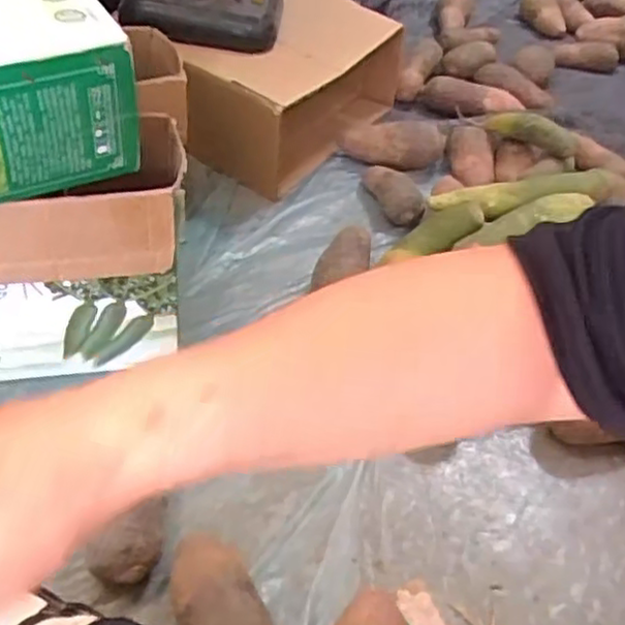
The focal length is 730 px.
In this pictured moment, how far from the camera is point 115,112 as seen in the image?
641 millimetres

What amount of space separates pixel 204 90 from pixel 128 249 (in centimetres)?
41.9

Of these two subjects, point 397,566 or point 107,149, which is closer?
point 107,149

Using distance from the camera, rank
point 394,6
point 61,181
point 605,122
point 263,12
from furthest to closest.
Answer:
point 394,6
point 605,122
point 263,12
point 61,181

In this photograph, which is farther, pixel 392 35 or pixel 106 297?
pixel 392 35

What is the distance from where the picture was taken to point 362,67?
1.25 m

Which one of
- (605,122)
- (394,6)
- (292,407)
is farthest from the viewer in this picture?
(394,6)

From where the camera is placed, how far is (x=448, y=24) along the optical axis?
148.8cm

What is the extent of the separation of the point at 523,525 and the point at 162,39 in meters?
0.73

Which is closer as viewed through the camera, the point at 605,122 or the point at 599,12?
the point at 605,122

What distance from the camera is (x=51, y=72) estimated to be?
58.5cm

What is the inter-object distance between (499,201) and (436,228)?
0.10m

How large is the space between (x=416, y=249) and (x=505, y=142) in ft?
1.11

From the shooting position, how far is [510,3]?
1.68 m

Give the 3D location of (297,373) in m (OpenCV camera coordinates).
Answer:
(-0.005, 0.021, 0.257)

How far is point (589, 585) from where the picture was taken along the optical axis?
75.6cm

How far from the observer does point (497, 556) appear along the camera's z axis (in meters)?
0.77

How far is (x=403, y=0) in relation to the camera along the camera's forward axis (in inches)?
64.63

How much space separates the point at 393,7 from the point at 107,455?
1.61 meters

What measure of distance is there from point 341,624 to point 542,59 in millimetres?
1187

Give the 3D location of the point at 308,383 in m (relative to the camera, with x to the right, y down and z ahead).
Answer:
(-0.001, 0.024, 0.257)

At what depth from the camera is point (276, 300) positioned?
3.233 ft

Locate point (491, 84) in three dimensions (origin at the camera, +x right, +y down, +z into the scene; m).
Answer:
(0.329, -0.420, 1.302)
